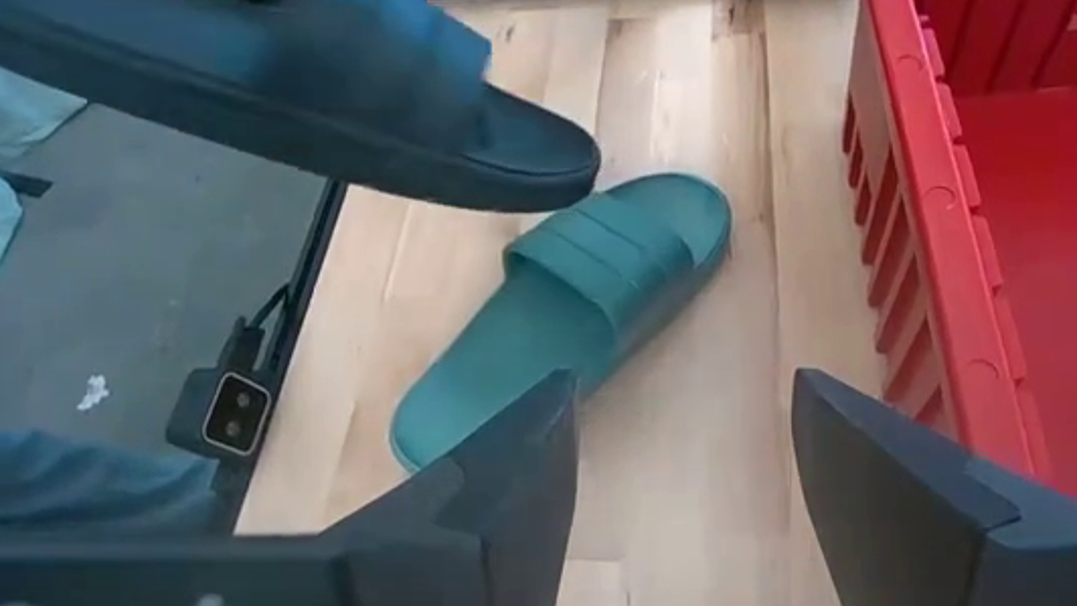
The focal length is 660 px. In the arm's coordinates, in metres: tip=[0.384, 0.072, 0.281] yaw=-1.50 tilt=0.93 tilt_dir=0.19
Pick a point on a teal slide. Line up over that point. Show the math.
Teal slide: pixel (580, 305)
Where the gripper would land: (737, 596)
Offset right in the image ≈ -0.082 m
Offset up in the image ≈ 0.156 m
Image right, in the arm's axes = (cos(yaw), sin(yaw)) = (cos(-1.50), sin(-1.50)) = (0.071, -0.997)
Image up, in the arm's axes = (-sin(yaw), cos(yaw)) = (0.997, 0.071)
Move = offset right × image right + offset up × image up = -0.082 × (0.071, -0.997) + 0.156 × (0.997, 0.071) = (0.150, 0.093) m
New position = tip + move = (0.384, 0.072) + (0.150, 0.093) = (0.534, 0.165) m
Distance to move = √(0.150² + 0.093²) = 0.176 m
Lined up to begin with (within 0.02 m)? 0.176 ≥ 0.02, so no
